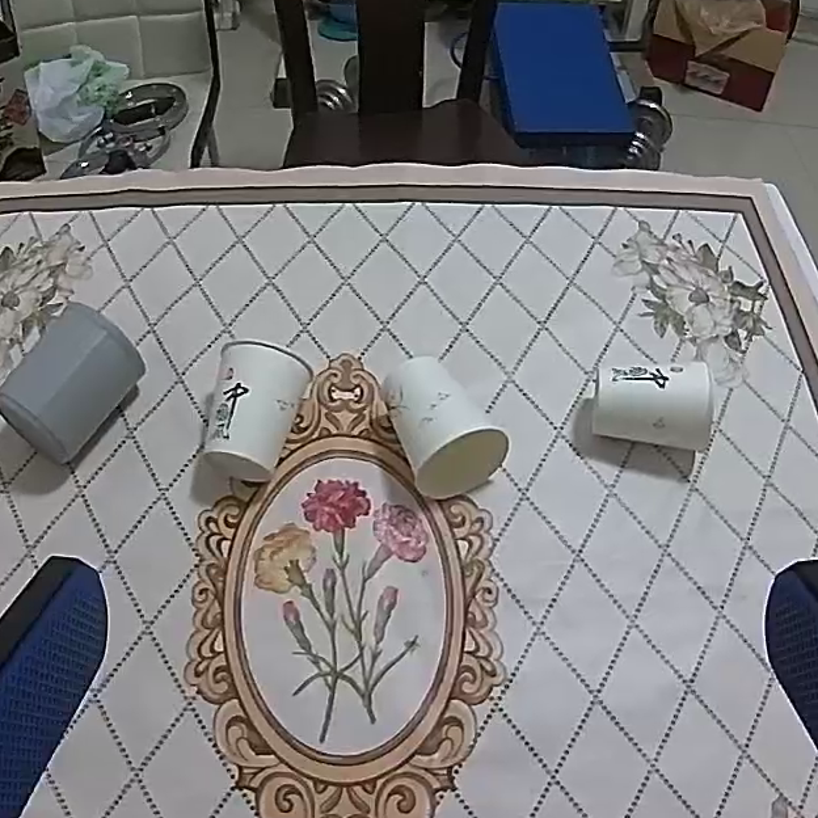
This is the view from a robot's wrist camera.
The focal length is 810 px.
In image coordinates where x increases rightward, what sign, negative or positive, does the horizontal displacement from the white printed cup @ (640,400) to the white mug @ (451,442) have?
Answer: negative
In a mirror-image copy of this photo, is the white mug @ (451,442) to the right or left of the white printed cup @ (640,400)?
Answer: right
